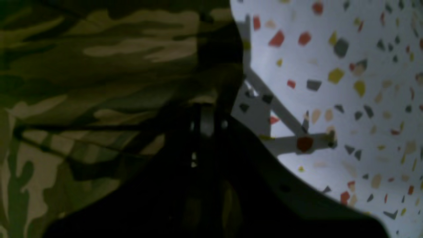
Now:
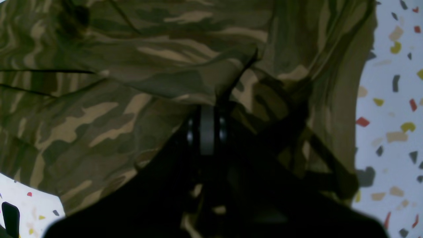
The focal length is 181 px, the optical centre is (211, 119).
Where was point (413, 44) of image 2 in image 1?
out of view
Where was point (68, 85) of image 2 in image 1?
out of view
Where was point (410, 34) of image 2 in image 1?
out of view
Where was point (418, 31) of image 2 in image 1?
out of view
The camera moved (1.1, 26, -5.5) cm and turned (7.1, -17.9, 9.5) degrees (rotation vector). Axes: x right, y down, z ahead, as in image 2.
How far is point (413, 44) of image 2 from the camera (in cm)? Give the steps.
Same point in image 1: out of view, so can't triangulate
Depth ≈ 14.1 cm
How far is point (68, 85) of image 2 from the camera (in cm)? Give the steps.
Same point in image 1: out of view, so can't triangulate
Depth ≈ 16.6 cm
